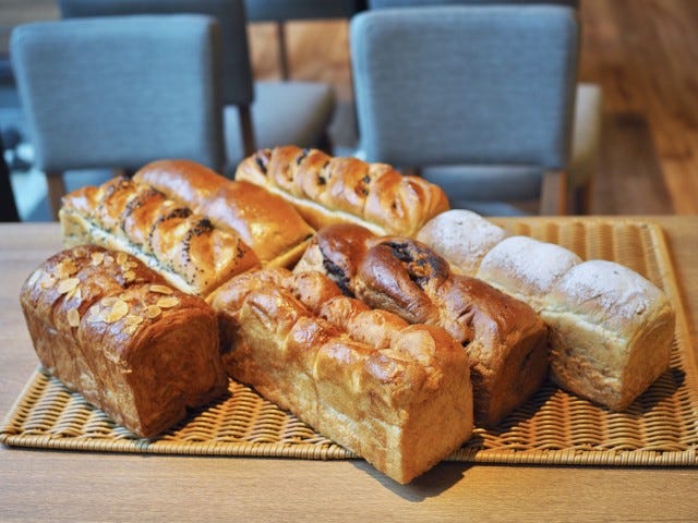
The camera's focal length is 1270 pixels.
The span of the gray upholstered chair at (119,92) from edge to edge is 0.40 m.
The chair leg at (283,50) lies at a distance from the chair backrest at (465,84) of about 1.83 m.
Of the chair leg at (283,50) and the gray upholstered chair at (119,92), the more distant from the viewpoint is the chair leg.
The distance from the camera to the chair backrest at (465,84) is 2.47 m.
